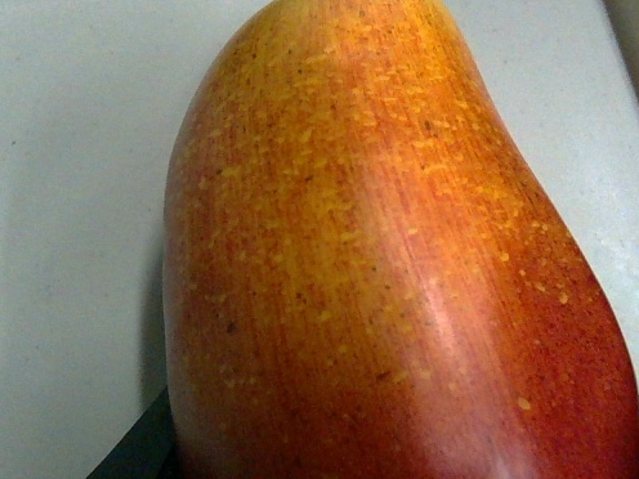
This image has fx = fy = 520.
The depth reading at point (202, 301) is 64 millimeters.
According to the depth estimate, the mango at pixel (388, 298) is 57 millimeters from the camera.
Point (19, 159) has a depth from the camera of 129 millimeters.
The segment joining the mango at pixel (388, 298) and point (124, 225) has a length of 83 millimeters.
